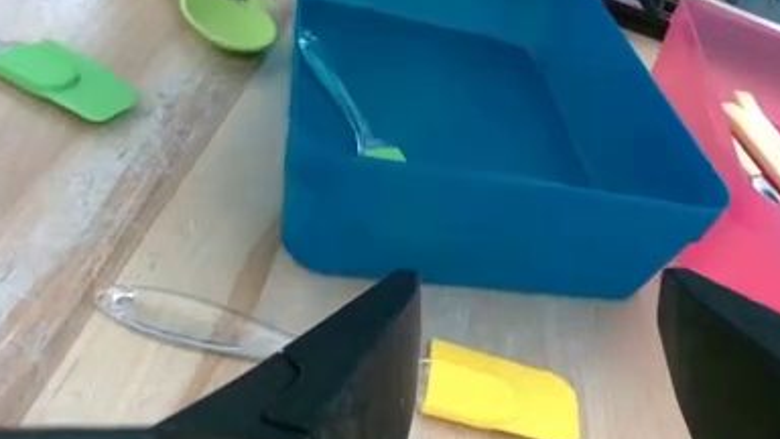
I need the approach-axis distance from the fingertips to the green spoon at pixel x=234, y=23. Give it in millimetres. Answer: Around 268 millimetres.
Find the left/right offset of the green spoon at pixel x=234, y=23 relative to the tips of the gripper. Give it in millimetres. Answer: 142 millimetres to the left.
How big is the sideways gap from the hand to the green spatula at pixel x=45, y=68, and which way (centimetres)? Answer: 20.0 centimetres to the left.
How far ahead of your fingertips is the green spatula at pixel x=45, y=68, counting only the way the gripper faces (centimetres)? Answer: Around 19.1 centimetres.
